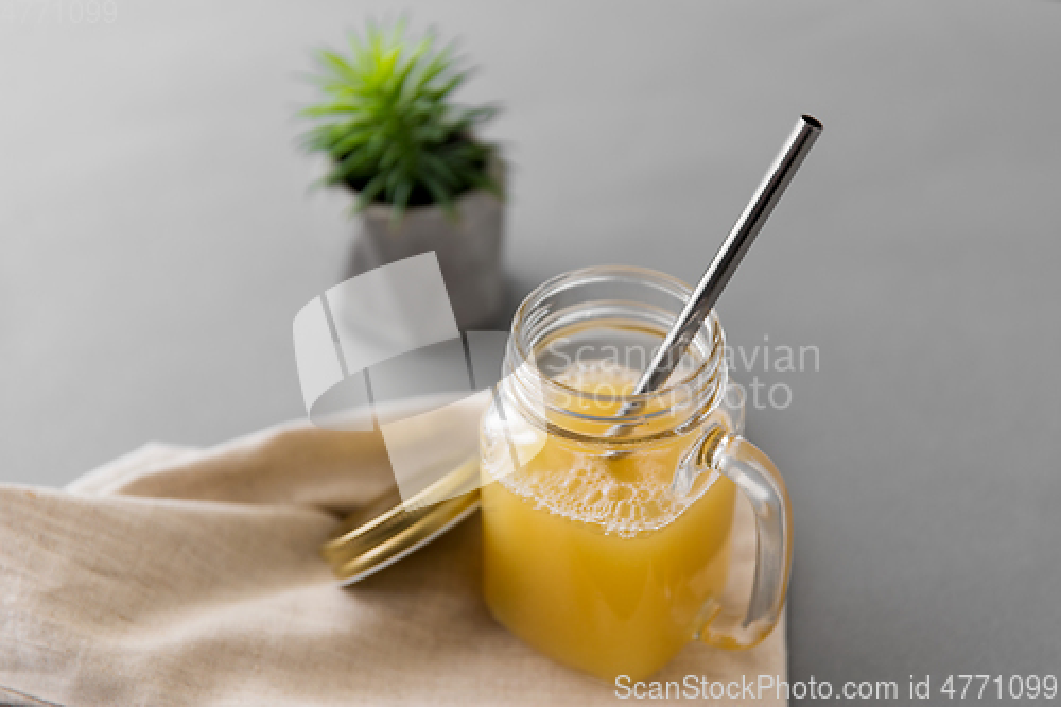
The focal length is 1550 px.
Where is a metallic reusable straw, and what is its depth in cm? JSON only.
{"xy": [724, 260], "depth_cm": 43.8}
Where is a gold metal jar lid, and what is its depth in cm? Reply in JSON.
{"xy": [402, 525], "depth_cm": 50.2}
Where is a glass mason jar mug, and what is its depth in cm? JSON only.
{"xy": [620, 485], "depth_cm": 47.5}
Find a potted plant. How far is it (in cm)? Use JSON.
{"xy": [414, 162], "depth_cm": 67.3}
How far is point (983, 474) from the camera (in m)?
0.586
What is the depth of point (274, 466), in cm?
55.7
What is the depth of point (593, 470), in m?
0.478
